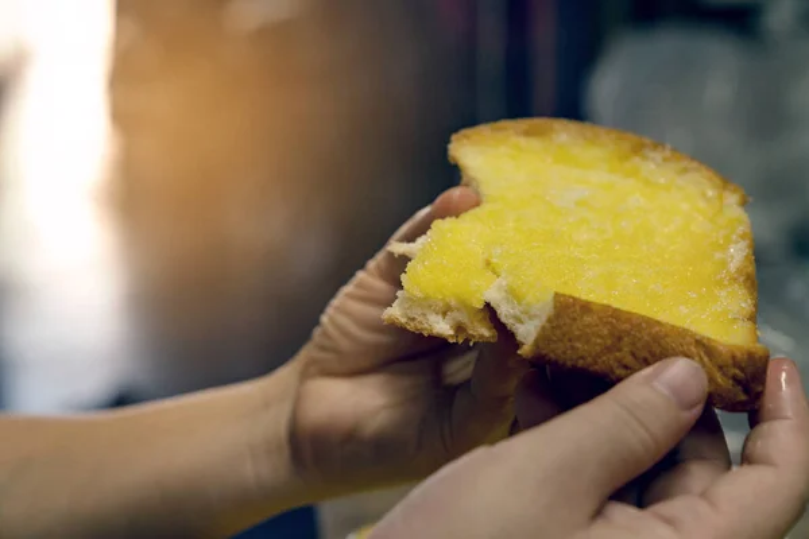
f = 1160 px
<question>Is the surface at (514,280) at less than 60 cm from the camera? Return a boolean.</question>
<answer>true</answer>
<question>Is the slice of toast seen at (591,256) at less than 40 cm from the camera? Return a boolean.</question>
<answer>true</answer>
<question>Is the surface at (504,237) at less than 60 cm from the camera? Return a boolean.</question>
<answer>true</answer>
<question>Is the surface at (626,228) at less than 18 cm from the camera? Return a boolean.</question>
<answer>false</answer>
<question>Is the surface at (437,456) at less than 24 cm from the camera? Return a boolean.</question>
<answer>false</answer>
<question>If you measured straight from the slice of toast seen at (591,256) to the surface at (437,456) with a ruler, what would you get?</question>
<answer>around 11.3 cm</answer>
